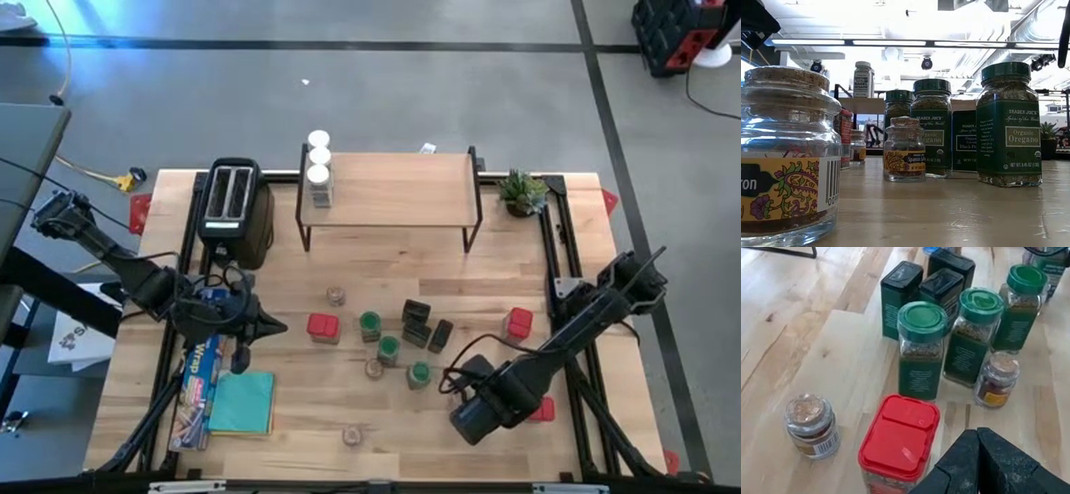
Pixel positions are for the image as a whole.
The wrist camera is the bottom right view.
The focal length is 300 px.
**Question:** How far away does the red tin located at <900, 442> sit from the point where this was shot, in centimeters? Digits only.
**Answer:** 21.5

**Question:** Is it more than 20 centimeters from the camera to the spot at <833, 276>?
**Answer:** Yes

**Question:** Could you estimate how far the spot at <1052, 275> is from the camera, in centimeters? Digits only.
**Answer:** 44.1

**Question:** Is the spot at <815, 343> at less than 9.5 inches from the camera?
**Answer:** No

